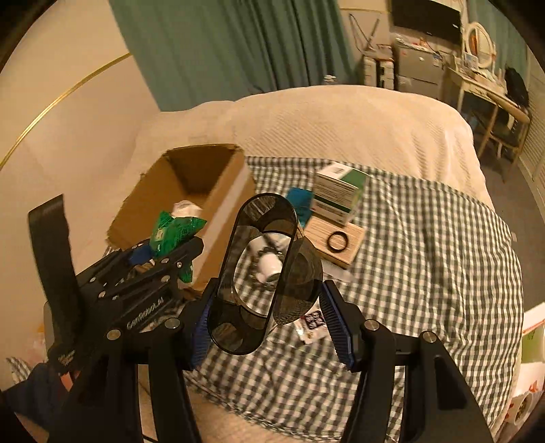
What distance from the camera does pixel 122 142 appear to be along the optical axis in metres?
0.778

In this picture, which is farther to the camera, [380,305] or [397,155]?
[397,155]

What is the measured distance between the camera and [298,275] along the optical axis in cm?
11.1

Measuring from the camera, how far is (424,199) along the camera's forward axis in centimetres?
35.4

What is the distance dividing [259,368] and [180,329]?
263 millimetres

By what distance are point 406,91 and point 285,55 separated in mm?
1328

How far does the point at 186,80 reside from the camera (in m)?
1.081

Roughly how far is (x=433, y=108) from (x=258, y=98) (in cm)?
61.6

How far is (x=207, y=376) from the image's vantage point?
0.261 m

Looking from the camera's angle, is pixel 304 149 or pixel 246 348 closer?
pixel 246 348

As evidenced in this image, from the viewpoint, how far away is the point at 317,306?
1.044 ft

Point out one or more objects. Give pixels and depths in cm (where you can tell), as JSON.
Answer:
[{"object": "box", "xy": [228, 204], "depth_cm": 35.5}, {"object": "cream bed cover", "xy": [340, 119], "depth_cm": 48.7}, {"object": "black ring", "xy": [337, 242]}, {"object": "blue packet", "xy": [299, 201], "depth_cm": 43.5}, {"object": "smoky transparent oval container", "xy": [252, 273]}, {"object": "checked cloth", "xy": [425, 256], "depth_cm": 31.4}]

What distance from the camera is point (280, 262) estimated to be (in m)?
0.358

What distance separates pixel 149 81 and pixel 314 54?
1710 mm

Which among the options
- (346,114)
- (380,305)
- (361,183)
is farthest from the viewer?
(346,114)

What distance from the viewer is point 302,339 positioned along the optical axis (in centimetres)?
29.4

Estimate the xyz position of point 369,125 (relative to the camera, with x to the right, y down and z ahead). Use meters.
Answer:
(0.255, -0.269, 0.464)

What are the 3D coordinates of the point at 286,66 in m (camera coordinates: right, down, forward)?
(0.162, -1.823, 1.873)
